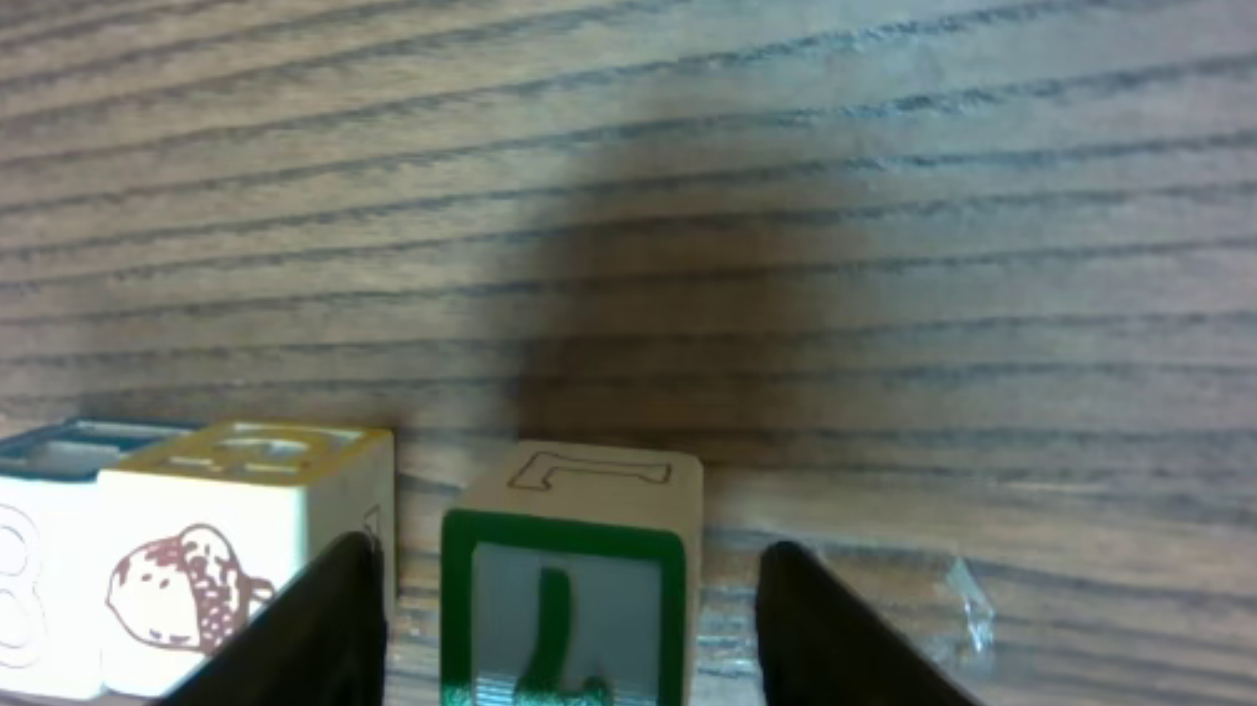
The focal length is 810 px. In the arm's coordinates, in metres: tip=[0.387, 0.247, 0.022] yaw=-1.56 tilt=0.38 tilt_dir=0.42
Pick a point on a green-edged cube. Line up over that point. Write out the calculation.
Green-edged cube: at (567, 597)
Going straight down, the gripper lands at: (589, 580)
Error right in the image: about -0.002 m
Error up in the image: about -0.001 m
Image right, in the arm's axes = (cos(yaw), sin(yaw)) = (cos(-1.56), sin(-1.56)) = (0.011, -1.000)
Image up, in the arm's axes = (-sin(yaw), cos(yaw)) = (1.000, 0.011)
Move = error right * image right + error up * image up = -0.002 * (0.011, -1.000) + (-0.001) * (1.000, 0.011) = (-0.001, 0.002) m
Goal = tip + move = (0.387, 0.247) + (-0.001, 0.002) = (0.386, 0.249) m
Length of the move = sqrt((-0.001)^2 + 0.002^2) = 0.002 m
Already lined up (within 0.02 m)? 0.002 < 0.02, so yes
